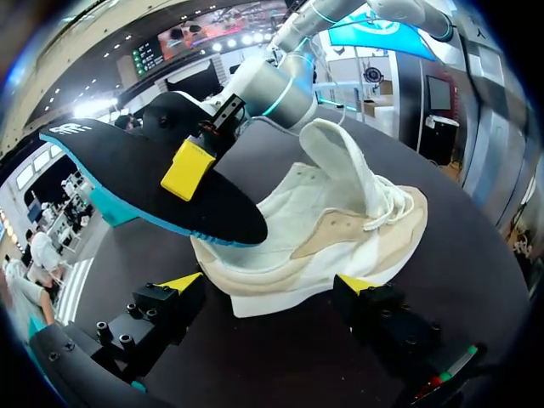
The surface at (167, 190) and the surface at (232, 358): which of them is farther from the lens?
That's the surface at (232, 358).

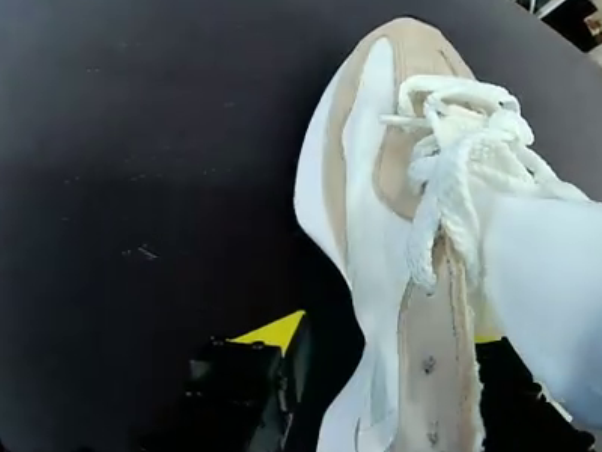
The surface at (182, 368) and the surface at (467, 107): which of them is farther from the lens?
That's the surface at (182, 368).

